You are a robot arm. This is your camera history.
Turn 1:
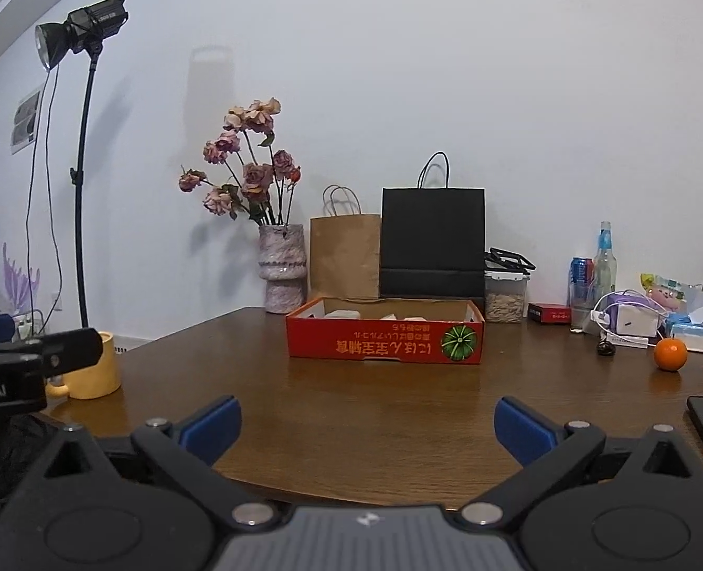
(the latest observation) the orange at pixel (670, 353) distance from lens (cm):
48.1
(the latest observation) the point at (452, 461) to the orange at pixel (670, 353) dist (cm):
46.3
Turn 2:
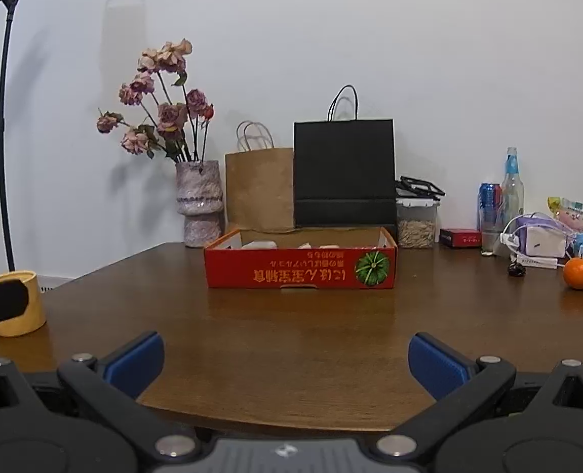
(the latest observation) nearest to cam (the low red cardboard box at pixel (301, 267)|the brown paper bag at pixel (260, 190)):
low red cardboard box
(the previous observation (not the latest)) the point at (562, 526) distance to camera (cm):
4.5
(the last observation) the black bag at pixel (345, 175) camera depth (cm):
91.8
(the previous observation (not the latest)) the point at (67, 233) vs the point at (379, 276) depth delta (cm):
44.7
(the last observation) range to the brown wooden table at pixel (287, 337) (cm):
44.9
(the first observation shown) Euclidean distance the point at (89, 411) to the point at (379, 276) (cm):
72.6
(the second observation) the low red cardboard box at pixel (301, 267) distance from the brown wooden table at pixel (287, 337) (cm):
18.8
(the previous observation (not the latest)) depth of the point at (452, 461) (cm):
33.1
